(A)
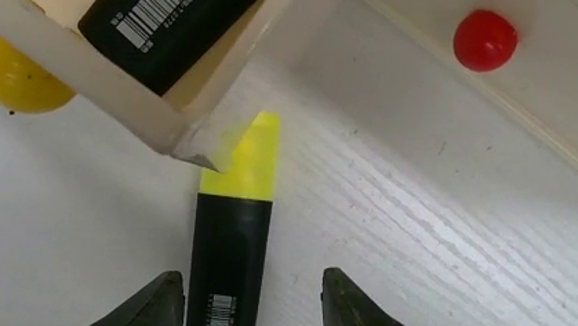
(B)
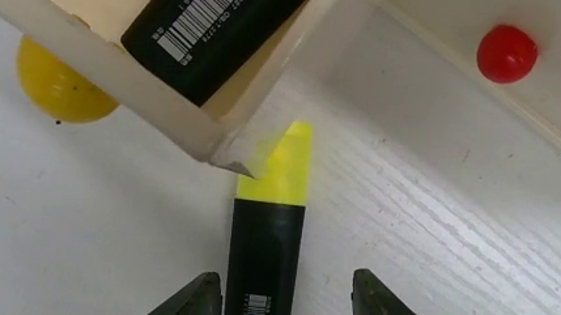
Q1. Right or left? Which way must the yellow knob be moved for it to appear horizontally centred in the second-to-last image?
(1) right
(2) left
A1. (1)

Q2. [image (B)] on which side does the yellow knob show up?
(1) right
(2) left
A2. (2)

